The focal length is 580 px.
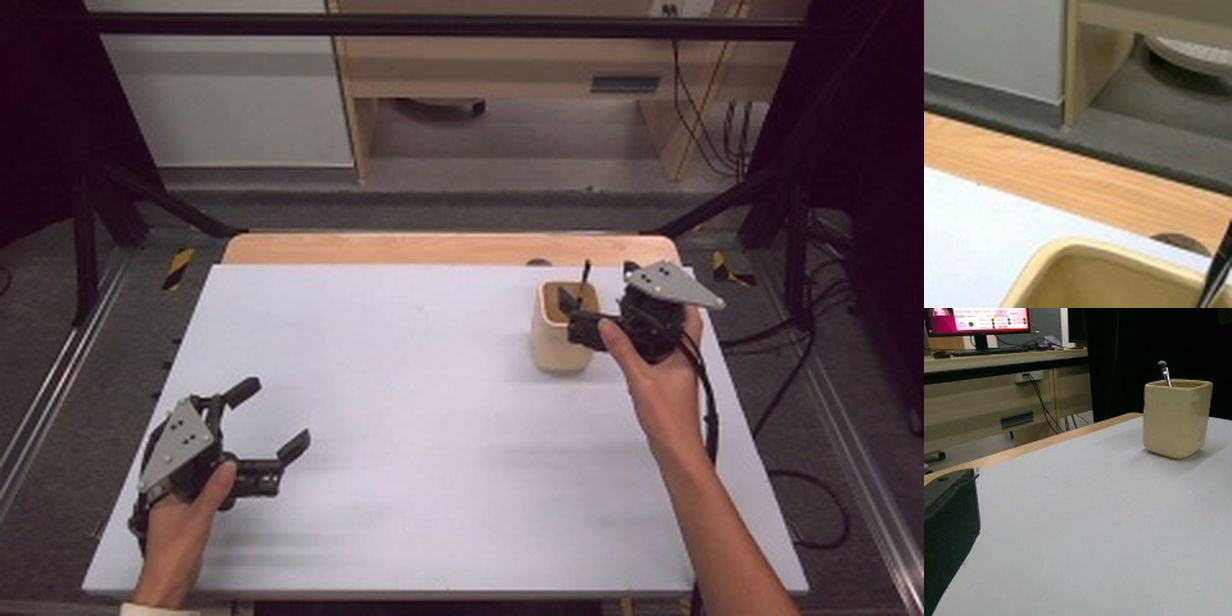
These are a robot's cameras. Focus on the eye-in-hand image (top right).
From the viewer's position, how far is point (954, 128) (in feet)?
1.711

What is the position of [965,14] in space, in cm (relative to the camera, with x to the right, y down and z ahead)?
(-32.2, -39.8, 161.7)

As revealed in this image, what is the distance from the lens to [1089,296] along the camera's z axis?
22.8 centimetres

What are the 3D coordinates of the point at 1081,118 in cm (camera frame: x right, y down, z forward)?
(1.0, -10.9, 172.8)

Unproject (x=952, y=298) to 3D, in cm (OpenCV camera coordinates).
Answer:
(-7.3, 8.3, 33.3)

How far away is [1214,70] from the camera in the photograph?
1849 millimetres

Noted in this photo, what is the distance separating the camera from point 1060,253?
0.214 metres

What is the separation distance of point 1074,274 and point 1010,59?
1456 mm

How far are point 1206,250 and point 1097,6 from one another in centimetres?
117.8

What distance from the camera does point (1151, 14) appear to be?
4.700ft

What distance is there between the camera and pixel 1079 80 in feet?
5.386

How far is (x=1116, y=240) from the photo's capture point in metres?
0.381

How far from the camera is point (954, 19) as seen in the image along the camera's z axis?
1643mm

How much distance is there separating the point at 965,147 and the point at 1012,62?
1169 millimetres

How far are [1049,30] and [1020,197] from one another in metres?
1.176

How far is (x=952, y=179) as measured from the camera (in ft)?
1.400

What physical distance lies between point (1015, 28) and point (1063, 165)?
116.1cm
